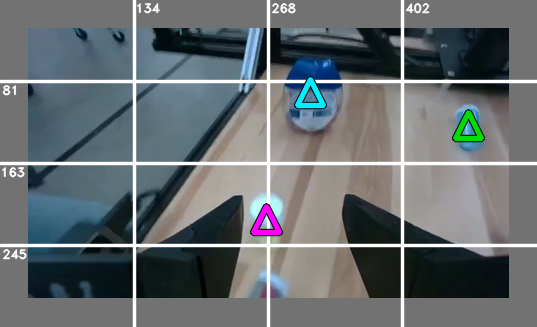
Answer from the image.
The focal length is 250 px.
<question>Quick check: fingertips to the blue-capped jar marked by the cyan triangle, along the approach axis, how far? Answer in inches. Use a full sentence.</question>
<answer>Along the tool axis, the blue-capped jar marked by the cyan triangle sits beyond the tool tip by 8.2 in.</answer>
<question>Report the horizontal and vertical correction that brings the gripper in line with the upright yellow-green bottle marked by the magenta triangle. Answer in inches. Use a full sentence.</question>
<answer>Lining the jaws up with the upright yellow-green bottle marked by the magenta triangle requires a translation of 0.6 in to the left and 1.9 in down.</answer>
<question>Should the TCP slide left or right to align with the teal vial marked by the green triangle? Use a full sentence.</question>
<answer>To reach the teal vial marked by the green triangle, the hand has to go right.</answer>
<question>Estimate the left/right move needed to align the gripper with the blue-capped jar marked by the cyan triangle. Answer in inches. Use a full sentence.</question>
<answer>Seen from the wrist camera, the blue-capped jar marked by the cyan triangle is offset from the fingertips by 1.4 in to the right.</answer>
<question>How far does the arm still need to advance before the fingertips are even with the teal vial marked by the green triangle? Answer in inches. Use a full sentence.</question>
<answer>For the fingertips to be even with the teal vial marked by the green triangle, the arm must advance 8.3 in.</answer>
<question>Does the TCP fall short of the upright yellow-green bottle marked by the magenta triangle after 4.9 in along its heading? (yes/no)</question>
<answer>No</answer>
